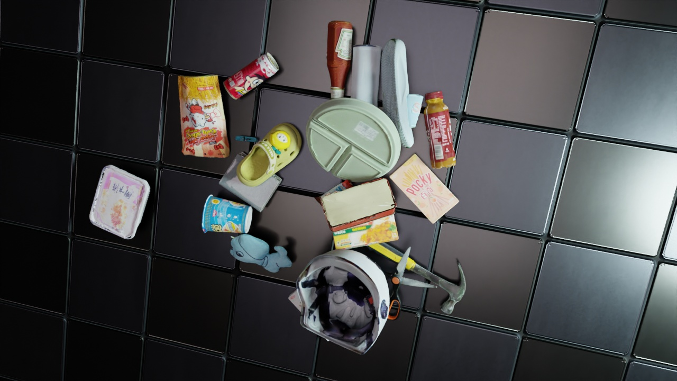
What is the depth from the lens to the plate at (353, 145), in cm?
112.9
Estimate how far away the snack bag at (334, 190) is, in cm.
120.7
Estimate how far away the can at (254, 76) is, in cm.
118.6
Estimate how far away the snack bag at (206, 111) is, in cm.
122.8
